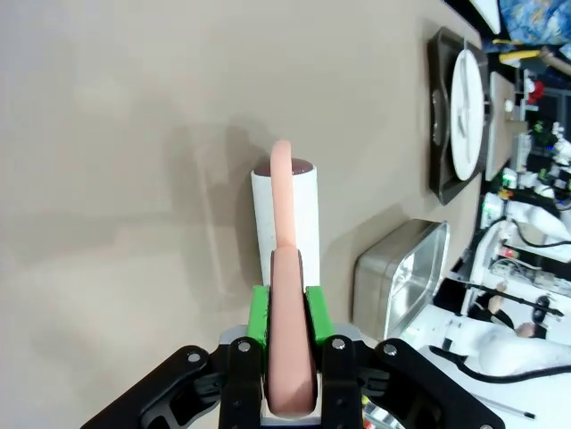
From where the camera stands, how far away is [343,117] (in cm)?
28.9

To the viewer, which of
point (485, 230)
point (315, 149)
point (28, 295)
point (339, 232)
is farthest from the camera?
point (485, 230)

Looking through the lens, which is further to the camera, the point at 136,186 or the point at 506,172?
the point at 506,172

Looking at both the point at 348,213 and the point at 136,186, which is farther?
the point at 348,213

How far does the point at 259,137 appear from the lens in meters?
0.225

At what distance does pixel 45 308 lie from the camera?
0.140m

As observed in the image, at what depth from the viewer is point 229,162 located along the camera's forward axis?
21.2 centimetres

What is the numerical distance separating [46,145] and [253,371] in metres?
0.142

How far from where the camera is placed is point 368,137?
326 mm

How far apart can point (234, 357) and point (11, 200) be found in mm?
132

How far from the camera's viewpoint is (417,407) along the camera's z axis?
0.280 feet

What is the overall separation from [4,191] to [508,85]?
273.6cm

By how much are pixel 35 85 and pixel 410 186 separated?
0.436 m

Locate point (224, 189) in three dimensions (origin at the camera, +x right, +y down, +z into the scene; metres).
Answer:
(-0.040, -0.020, 0.214)

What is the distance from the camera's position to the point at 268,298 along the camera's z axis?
138mm

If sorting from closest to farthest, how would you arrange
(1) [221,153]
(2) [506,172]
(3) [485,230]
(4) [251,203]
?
(1) [221,153], (4) [251,203], (3) [485,230], (2) [506,172]

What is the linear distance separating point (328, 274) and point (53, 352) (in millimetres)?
259

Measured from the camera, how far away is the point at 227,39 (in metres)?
0.187

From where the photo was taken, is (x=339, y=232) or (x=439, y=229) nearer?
(x=339, y=232)

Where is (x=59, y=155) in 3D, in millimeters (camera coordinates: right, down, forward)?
(-114, -32, 134)

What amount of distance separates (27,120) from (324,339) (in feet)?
0.547

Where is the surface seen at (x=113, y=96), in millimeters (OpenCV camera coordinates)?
(-91, -66, 147)

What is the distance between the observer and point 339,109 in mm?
282
